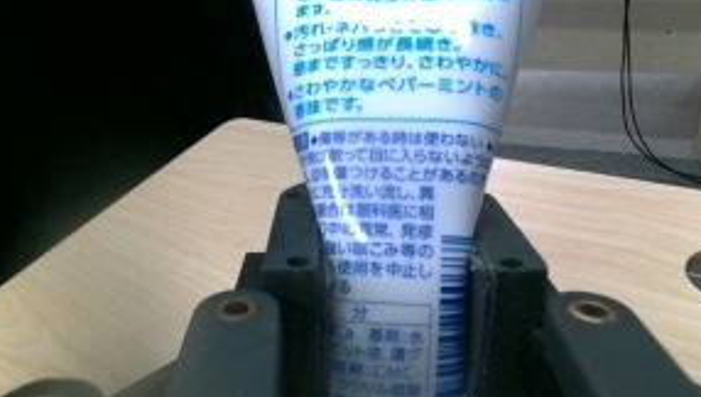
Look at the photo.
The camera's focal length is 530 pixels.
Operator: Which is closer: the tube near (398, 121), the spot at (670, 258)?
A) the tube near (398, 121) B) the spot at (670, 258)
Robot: A)
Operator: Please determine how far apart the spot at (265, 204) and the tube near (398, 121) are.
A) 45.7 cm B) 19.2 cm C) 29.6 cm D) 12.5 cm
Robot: A)
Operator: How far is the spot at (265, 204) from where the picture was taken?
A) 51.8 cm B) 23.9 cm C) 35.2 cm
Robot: A)
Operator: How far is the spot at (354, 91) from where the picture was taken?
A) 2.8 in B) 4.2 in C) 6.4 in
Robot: A)
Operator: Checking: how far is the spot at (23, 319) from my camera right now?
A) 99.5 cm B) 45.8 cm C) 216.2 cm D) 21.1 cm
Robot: B)
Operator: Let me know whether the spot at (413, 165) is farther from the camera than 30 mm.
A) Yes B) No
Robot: A)
